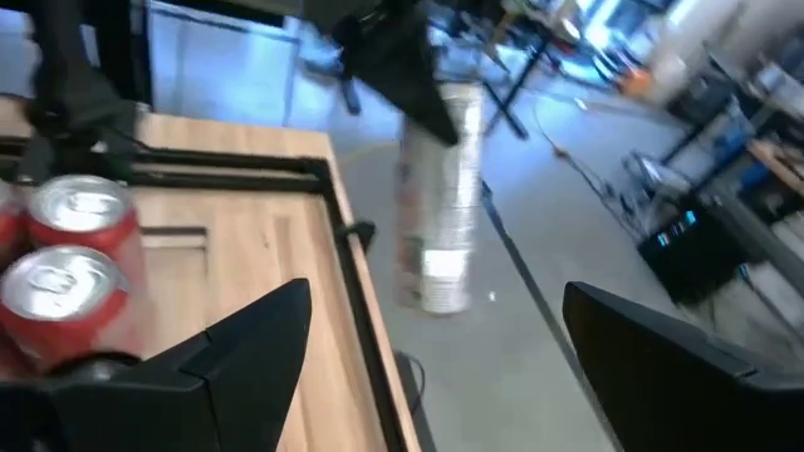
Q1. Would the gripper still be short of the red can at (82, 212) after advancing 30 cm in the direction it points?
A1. No.

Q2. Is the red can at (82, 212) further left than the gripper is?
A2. Yes.

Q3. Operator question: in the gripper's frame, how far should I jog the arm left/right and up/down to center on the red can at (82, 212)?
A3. Left by 24.2 cm and down by 3.5 cm.

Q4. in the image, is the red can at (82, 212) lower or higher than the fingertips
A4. Higher.

